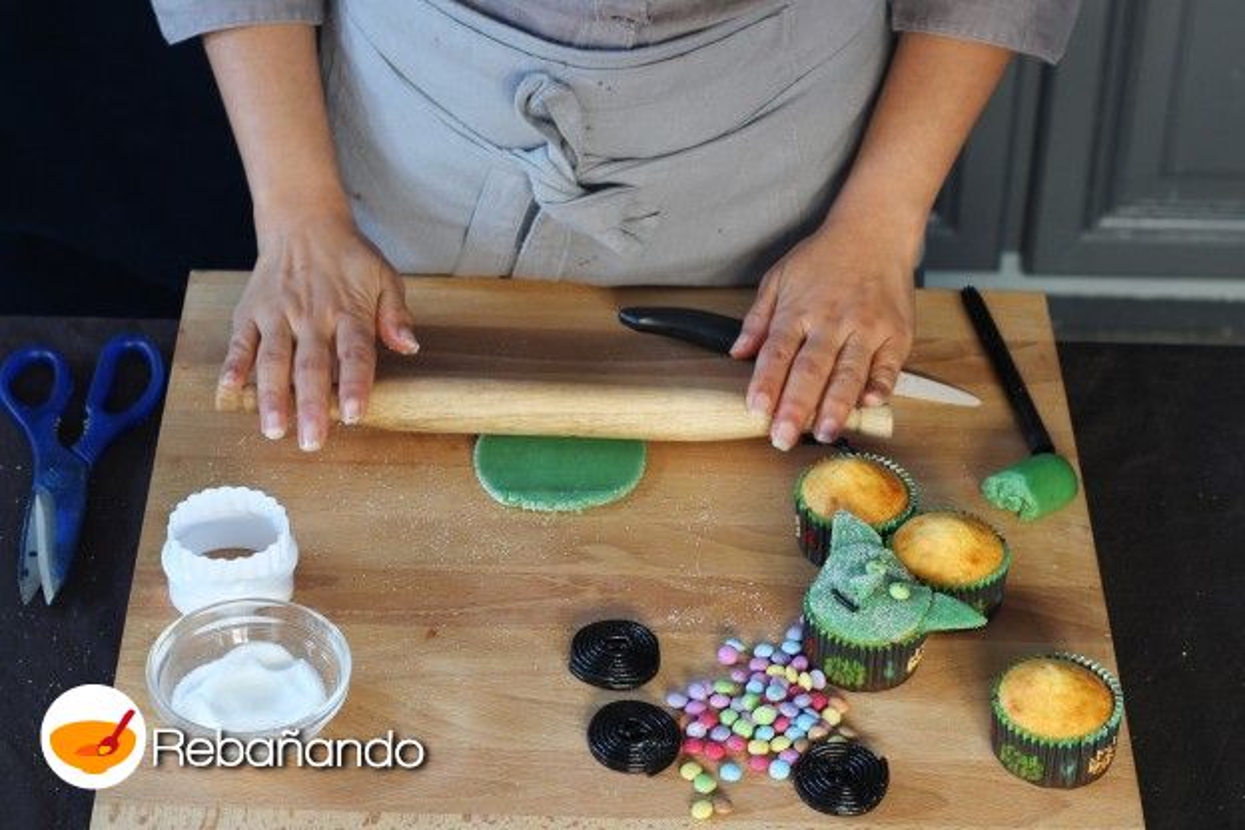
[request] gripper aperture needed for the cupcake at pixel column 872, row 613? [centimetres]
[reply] 7
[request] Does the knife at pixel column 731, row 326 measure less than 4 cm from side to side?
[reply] yes
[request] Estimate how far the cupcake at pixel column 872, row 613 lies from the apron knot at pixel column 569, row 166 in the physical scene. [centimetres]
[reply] 40
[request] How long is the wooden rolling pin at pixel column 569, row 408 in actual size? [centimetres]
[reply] 38
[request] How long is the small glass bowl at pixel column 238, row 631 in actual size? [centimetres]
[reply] 10
